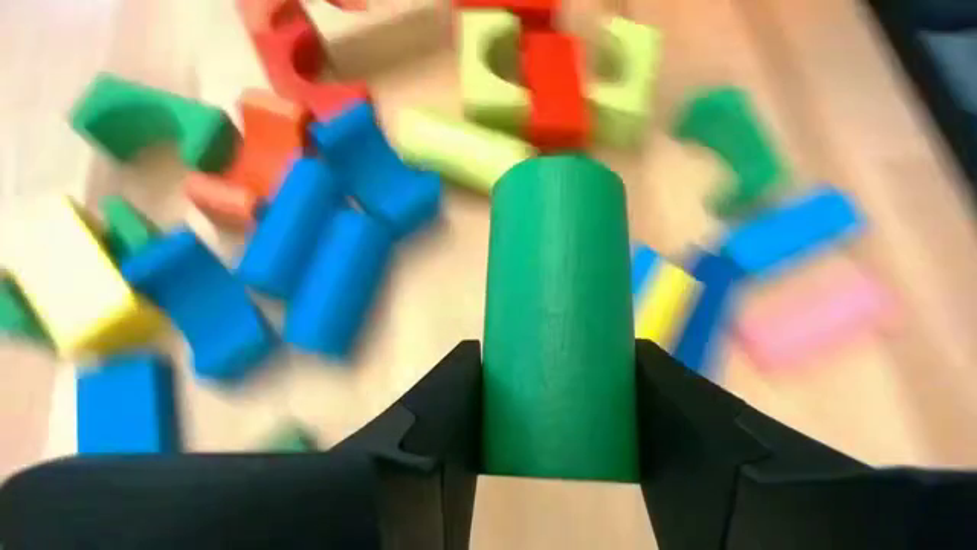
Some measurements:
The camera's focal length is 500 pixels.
Query: What's the physical length of the green cylinder?
Result: 5.9 centimeters
Query: To grasp the green cylinder, what opening width is needed?
Result: 2.7 centimeters
Query: What is the distance between the camera and the green cylinder?
Result: 8.0 centimeters
